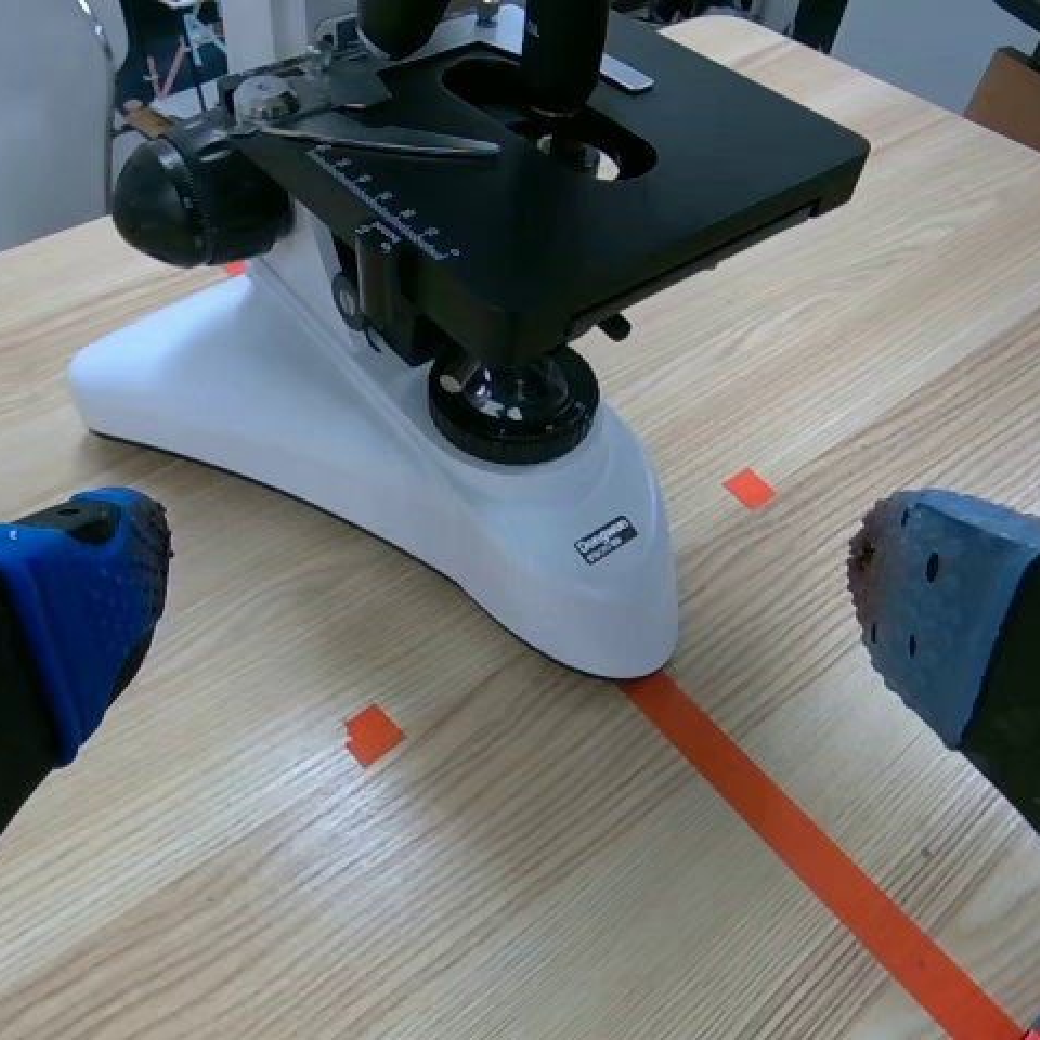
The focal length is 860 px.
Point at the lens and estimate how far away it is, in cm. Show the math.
Position in the image: (564, 53)
Edges: (524, 50), (601, 59)
Size in pixels = sqrt((601 - 524)^2 + (59 - 50)^2) = 78 px
Real size ≈ 2.1 cm
Depth = focal length * real size / size in pixels = 860 * 2.1 / 78 = 23.2 cm
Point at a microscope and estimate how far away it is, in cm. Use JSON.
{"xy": [395, 445], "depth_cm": 33.4}
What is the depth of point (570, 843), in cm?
30.2
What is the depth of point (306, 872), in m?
0.294
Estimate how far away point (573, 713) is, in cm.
33.2
